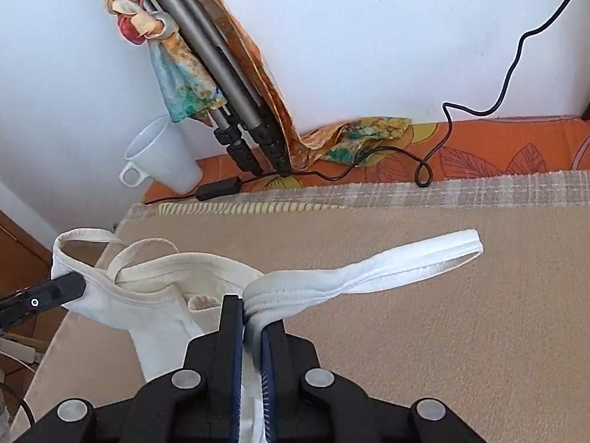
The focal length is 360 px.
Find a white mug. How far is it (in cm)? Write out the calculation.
Pixel: (160, 155)
Edge pixels: (134, 187), (186, 143)
Apparent span = sqrt((186 - 134)^2 + (187 - 143)^2) = 68 px
Physical span ≈ 9.7 cm
Depth = focal length * physical span / apparent span = 360 * 9.7 / 68 = 51.4 cm
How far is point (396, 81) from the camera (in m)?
0.318
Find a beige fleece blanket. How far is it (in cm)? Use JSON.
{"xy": [521, 368], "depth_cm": 15.4}
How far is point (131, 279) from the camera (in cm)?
18.5
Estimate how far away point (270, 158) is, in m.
0.397
